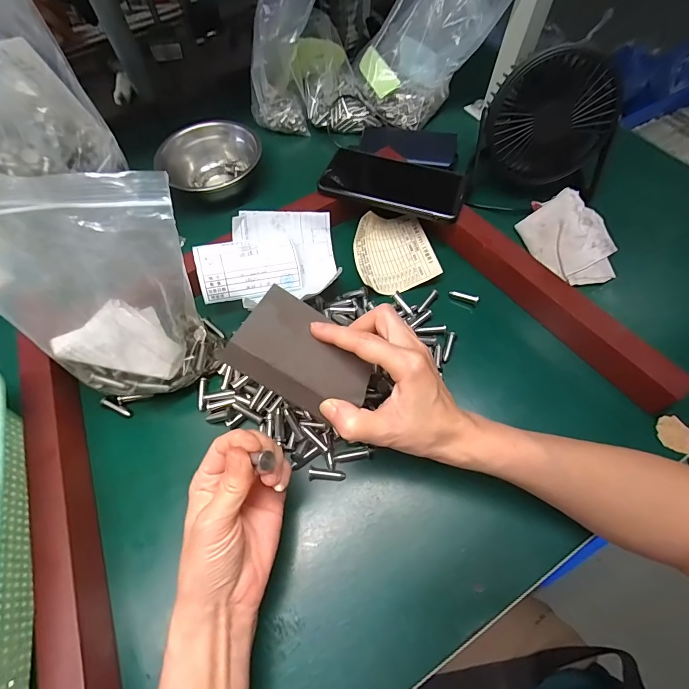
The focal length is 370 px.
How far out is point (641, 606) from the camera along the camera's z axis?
1.529ft

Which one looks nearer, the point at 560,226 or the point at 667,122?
the point at 560,226

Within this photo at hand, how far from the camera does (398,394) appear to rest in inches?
9.90

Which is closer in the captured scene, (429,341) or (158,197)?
(158,197)

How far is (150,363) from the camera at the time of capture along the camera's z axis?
1.008ft

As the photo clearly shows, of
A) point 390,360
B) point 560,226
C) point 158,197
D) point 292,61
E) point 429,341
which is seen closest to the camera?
point 158,197

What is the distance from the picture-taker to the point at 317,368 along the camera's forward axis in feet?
0.84

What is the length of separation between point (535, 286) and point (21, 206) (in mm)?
392

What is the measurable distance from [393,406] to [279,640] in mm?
186

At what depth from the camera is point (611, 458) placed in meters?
0.26

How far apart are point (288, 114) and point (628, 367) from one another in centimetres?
51.4

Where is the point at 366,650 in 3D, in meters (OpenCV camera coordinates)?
(0.016, 0.212, 0.257)

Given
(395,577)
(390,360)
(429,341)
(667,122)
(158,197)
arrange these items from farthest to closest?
(667,122) > (429,341) > (395,577) > (390,360) > (158,197)

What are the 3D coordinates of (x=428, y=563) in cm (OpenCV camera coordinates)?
(6.4, 16.5, 27.9)

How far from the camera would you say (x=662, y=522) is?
0.24m

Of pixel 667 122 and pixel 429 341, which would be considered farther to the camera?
pixel 667 122

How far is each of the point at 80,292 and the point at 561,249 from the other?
455 mm

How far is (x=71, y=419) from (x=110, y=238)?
0.20m

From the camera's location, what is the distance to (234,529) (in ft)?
0.73

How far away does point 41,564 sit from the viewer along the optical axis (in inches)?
10.20

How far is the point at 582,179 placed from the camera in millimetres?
445

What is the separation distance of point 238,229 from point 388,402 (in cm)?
25.1

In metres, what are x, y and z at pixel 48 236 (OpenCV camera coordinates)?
(-0.178, -0.064, 0.222)
